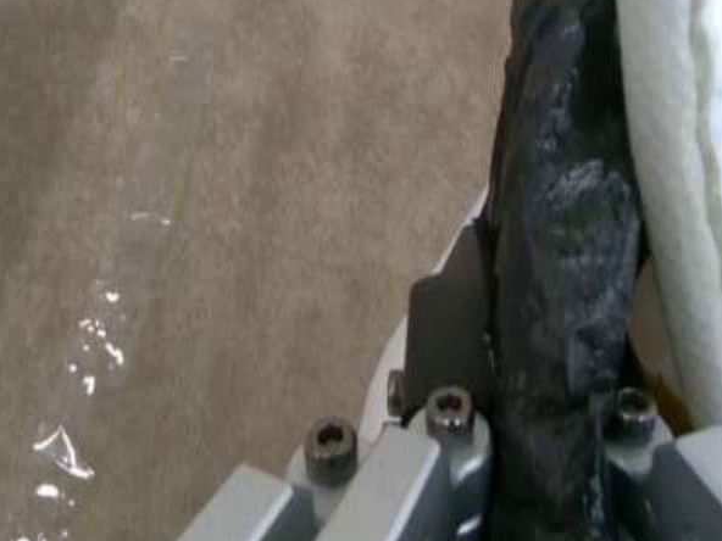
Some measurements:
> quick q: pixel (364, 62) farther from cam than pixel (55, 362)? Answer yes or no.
yes
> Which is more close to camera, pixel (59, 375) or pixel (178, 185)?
That's pixel (59, 375).
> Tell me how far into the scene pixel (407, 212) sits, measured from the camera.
That's 63.2 cm.
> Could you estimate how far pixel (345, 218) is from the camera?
Pixel (345, 218) sits about 61.7 cm away.
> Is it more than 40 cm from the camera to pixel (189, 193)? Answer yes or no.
yes
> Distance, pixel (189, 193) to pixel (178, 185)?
Estimated: 1.2 cm.
